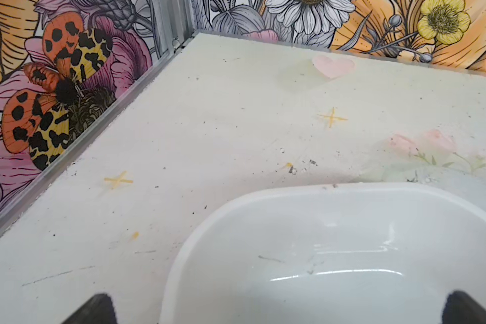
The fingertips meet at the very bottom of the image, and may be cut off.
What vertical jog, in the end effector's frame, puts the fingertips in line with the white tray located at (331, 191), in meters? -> down: 0.025 m
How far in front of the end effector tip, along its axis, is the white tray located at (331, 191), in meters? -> approx. 0.085 m
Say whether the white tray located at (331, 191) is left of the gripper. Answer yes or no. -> no
